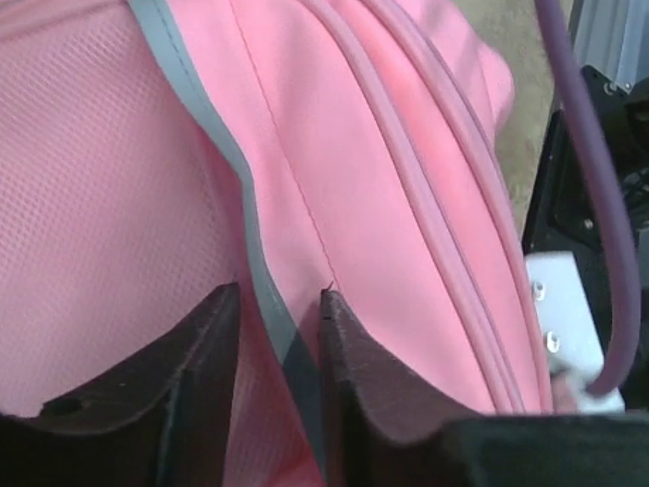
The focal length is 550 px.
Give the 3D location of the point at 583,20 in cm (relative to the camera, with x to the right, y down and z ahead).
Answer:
(29.0, -24.9, 60.7)

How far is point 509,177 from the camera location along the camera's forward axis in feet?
1.65

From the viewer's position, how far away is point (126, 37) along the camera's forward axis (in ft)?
0.51

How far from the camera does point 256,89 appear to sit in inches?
6.09

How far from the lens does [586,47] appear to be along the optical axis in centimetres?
59.5

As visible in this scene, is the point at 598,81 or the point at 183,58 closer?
the point at 183,58

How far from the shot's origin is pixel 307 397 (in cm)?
14.1

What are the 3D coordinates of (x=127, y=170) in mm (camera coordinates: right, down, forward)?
(-58, -22, 161)

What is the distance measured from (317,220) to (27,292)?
0.282 ft

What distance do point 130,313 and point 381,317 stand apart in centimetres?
7.3

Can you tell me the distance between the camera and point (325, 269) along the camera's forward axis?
15.0cm

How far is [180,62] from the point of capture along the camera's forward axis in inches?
5.76

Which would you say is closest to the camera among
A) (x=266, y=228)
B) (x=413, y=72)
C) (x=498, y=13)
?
(x=266, y=228)

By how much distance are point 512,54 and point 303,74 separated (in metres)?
0.46

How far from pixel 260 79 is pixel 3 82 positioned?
3.01 inches

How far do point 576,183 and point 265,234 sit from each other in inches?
18.14

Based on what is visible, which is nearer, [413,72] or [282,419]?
[282,419]

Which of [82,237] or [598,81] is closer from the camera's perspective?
[82,237]

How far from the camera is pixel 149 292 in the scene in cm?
16.2

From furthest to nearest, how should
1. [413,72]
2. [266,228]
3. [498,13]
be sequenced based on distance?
[498,13] > [413,72] > [266,228]

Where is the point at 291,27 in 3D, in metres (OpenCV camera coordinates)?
(-0.010, -0.064, 0.159)

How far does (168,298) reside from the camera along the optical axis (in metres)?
0.16

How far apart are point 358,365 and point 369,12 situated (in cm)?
11.9
